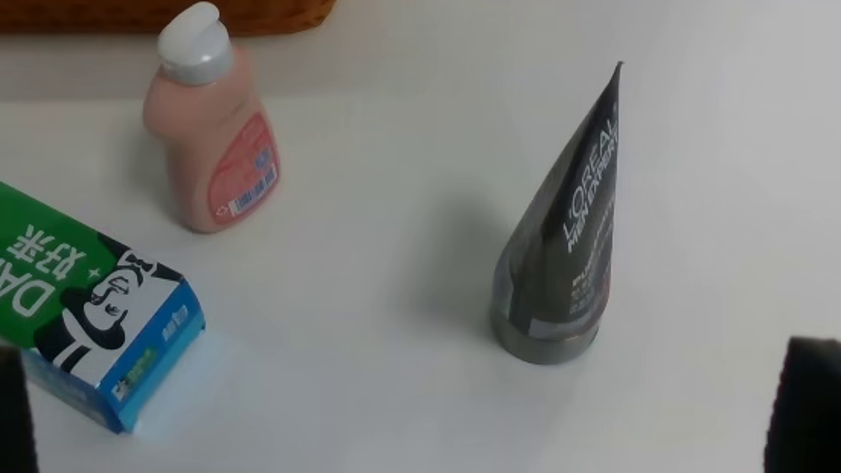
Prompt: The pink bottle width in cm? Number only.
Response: 4.8

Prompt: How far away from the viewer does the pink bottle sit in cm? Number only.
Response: 37.6

